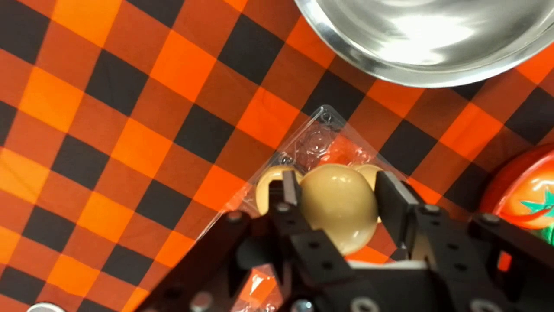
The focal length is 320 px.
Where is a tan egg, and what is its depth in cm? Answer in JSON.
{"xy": [339, 203], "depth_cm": 14.7}
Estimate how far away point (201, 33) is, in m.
0.250
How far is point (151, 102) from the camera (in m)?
0.266
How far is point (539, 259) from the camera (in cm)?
9.8
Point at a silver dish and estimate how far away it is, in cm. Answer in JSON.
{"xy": [427, 43], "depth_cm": 23.2}
